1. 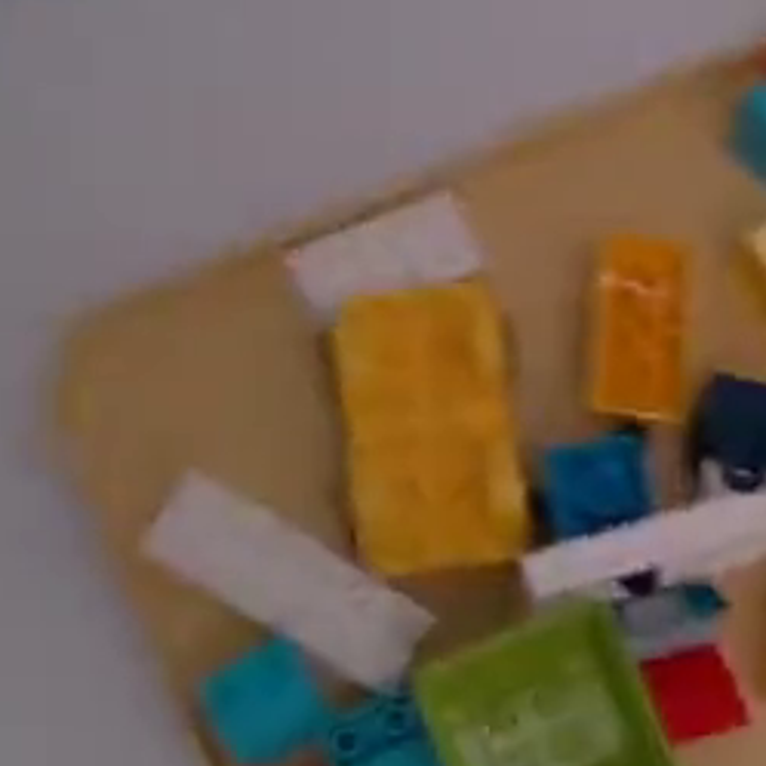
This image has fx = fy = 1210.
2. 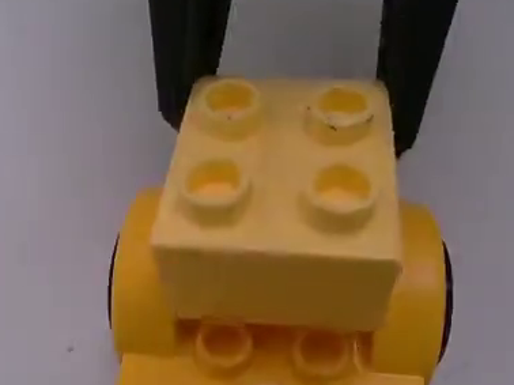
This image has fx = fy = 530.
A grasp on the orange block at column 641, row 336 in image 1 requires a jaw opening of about 3.6 cm.
